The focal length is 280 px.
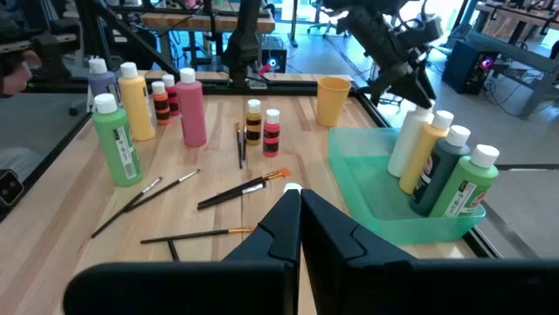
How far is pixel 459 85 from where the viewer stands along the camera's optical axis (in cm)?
309.4

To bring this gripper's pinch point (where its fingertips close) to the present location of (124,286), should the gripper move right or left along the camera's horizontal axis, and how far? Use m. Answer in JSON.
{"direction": "left", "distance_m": 0.029}

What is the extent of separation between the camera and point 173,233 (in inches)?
16.91

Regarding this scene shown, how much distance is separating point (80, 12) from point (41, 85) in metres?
0.255

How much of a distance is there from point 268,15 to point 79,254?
168.1cm

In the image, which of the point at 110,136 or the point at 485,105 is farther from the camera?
the point at 485,105

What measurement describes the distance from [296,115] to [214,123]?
218mm

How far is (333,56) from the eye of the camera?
148.23 inches

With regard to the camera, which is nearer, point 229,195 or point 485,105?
point 229,195

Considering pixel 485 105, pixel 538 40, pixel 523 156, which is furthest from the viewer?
pixel 538 40

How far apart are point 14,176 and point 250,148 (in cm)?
40.7

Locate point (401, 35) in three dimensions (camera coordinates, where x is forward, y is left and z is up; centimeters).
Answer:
(46.7, -20.8, 19.9)

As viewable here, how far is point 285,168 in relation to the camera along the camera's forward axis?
575 mm

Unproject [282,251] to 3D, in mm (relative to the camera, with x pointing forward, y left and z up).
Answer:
(61, -1, -21)

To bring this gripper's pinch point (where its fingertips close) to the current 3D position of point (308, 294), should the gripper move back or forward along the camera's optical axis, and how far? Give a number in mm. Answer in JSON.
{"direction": "forward", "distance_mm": 258}

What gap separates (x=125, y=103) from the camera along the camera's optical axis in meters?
0.568

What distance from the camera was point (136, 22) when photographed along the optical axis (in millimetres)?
1655

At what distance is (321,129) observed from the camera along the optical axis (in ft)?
2.329

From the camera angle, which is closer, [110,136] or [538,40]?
[110,136]

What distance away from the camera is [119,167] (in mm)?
476

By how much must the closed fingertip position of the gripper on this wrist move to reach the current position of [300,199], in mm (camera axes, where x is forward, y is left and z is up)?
(-13, 2, 3)

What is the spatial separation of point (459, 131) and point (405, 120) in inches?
4.77

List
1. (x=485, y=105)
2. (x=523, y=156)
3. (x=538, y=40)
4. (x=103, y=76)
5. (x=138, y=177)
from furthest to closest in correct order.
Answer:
(x=538, y=40)
(x=485, y=105)
(x=523, y=156)
(x=103, y=76)
(x=138, y=177)

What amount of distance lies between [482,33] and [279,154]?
3.872 meters

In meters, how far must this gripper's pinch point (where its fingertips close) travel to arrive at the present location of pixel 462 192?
0.382

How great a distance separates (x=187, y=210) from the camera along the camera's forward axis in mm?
468

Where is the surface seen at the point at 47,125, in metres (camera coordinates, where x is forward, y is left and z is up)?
(2.081, 1.706, 0.217)
